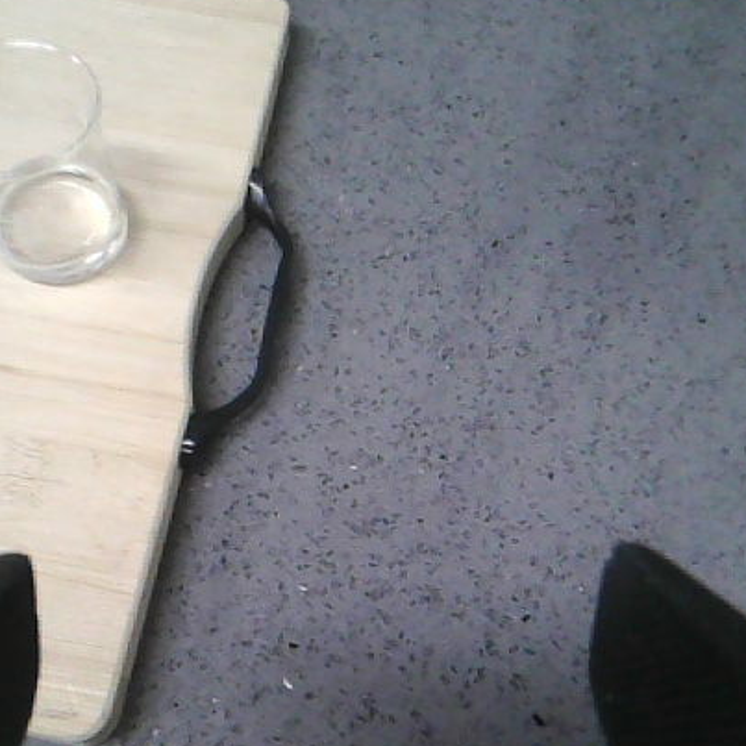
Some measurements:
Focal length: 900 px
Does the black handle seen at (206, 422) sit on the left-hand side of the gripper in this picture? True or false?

true

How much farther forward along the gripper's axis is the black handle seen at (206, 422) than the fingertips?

159 mm

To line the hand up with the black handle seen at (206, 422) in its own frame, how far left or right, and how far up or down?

left 37 mm, then down 44 mm

